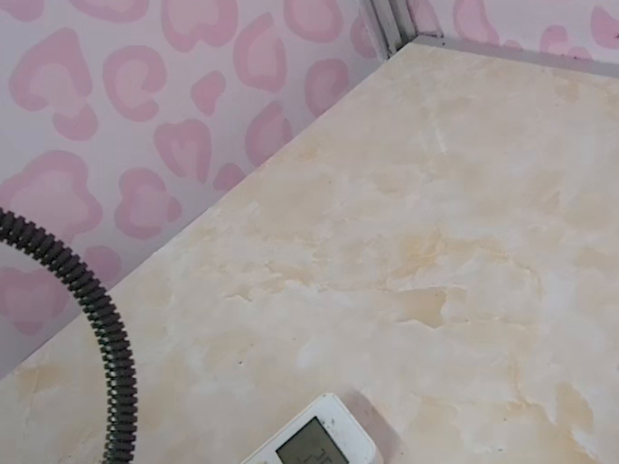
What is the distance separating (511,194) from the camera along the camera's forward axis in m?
0.391

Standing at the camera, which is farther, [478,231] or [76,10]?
[76,10]

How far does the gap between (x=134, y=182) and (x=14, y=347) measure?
0.181 meters

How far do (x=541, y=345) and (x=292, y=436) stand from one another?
0.137 metres

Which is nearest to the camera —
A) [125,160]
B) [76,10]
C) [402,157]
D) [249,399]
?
[249,399]

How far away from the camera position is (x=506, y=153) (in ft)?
1.394

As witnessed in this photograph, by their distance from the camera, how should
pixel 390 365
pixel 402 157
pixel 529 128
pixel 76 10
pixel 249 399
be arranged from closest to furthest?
pixel 390 365
pixel 249 399
pixel 529 128
pixel 402 157
pixel 76 10

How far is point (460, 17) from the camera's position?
1.995 feet

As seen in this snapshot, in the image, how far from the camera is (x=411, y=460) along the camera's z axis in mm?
283

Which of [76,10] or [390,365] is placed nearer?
[390,365]

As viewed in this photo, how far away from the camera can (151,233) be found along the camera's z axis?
2.081 ft

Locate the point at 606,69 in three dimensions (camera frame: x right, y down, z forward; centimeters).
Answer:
(22.7, -11.4, 45.8)

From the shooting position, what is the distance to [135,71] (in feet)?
1.937

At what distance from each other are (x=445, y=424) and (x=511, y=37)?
1.274 ft

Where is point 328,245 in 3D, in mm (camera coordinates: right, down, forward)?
(16, 12, 442)

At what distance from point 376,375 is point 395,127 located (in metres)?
0.245

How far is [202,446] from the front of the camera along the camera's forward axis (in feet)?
1.163

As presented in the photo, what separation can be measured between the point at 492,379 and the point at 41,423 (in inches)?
12.68

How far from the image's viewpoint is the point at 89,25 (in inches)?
22.21

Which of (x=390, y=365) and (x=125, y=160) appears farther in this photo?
(x=125, y=160)

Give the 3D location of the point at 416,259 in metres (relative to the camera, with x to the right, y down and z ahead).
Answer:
(0.070, 0.018, 0.388)

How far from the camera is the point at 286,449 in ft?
0.997

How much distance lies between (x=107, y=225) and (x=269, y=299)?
0.250m
